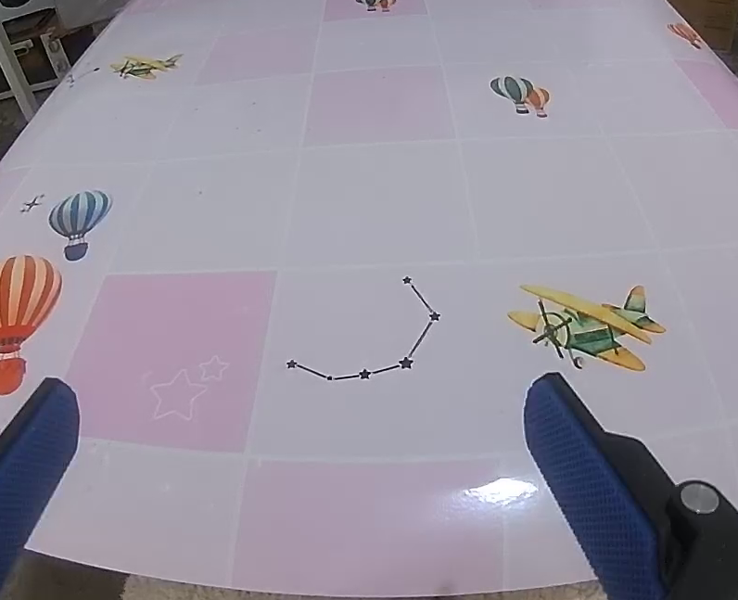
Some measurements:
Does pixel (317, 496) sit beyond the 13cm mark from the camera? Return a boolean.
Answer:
true
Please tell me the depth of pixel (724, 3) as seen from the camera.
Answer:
117.9cm
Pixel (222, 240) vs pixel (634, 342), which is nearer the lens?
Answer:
pixel (634, 342)
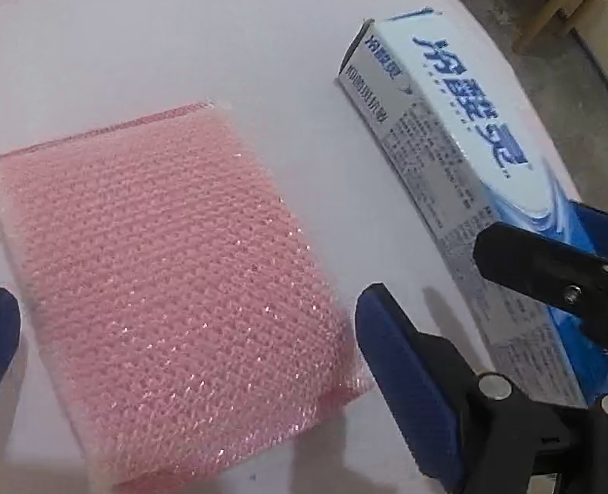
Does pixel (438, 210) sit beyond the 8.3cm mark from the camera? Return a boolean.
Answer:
true
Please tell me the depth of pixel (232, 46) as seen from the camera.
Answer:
18.8cm
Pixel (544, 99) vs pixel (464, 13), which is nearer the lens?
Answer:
pixel (464, 13)
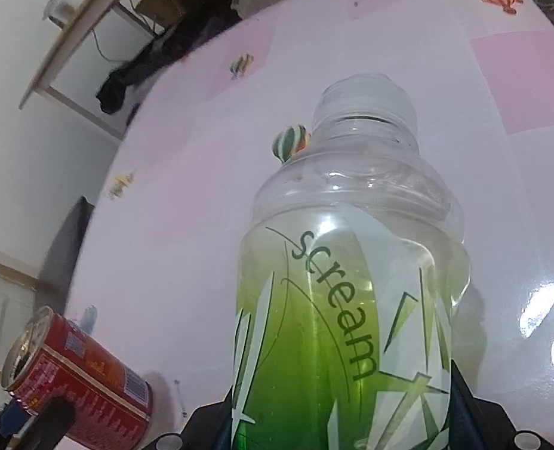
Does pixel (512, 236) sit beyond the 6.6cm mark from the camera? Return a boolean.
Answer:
true
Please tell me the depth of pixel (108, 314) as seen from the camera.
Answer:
34.2cm
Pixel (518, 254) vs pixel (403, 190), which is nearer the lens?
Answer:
pixel (403, 190)
